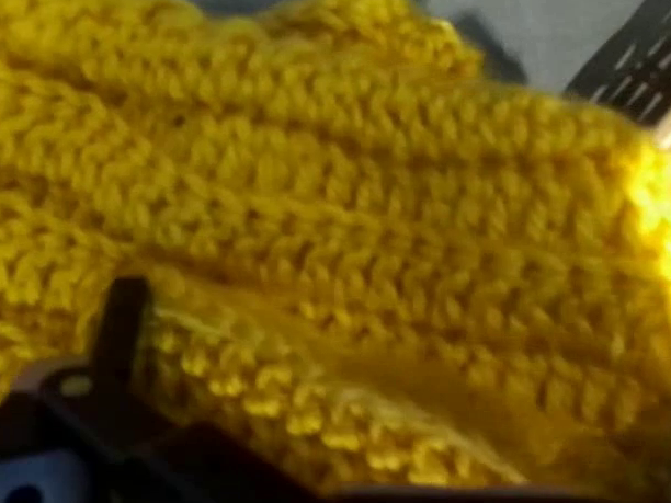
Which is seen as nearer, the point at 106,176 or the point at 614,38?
the point at 106,176

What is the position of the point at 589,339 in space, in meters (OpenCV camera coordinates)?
(0.039, 0.014, 0.134)

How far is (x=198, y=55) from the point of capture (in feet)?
0.471

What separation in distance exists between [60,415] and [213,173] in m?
0.054

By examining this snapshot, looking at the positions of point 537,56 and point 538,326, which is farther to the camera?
point 537,56

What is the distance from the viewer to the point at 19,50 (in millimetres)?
147

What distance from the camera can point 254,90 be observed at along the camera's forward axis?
14.3 centimetres

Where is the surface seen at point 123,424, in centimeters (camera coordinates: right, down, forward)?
(-2.8, 2.3, 10.3)

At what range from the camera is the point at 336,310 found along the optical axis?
13.8cm

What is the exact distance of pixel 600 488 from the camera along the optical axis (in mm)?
129

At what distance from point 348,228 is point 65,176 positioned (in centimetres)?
5.3

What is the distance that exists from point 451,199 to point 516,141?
14mm

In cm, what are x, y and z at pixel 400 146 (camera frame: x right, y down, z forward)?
(1.1, -1.8, 14.1)

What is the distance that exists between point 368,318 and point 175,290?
0.108ft

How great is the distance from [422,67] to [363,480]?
74 millimetres

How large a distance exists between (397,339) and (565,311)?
27mm

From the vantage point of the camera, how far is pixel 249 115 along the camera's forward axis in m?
0.144

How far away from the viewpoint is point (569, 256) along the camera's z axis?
0.136m

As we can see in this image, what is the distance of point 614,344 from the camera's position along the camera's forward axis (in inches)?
5.27

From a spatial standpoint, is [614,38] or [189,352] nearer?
[189,352]

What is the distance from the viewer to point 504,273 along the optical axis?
0.447 ft
